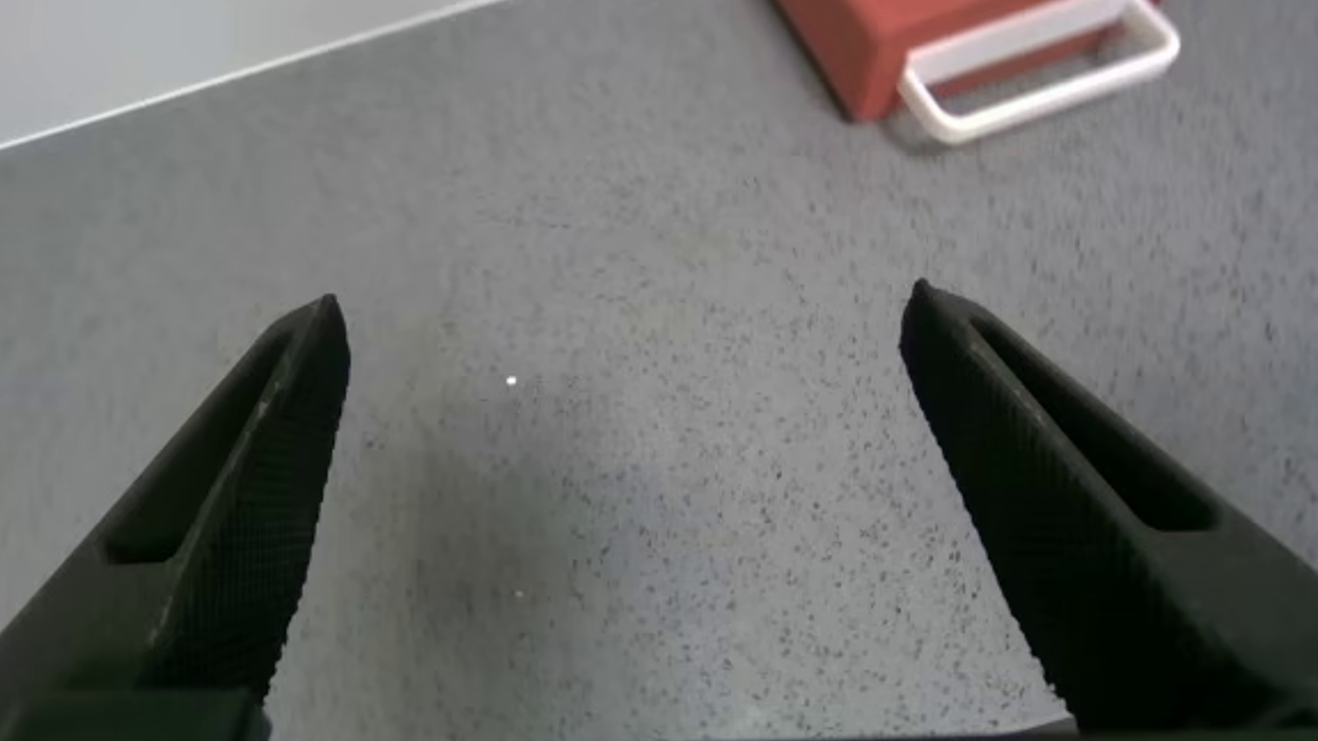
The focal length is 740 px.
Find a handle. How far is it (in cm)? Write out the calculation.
Location: (1050, 24)
Edge pixels: (909, 106), (1164, 18)
Apparent size = √((1164 - 909)² + (106 - 18)²) = 270 px
Actual size ≈ 15.3 cm
Distance from the camera = focal length · actual size / apparent size = 740 · 15.3 / 270 = 41.9 cm
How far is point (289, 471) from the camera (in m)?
0.096
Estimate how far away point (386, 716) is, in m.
0.368
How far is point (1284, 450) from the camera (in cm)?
36.2
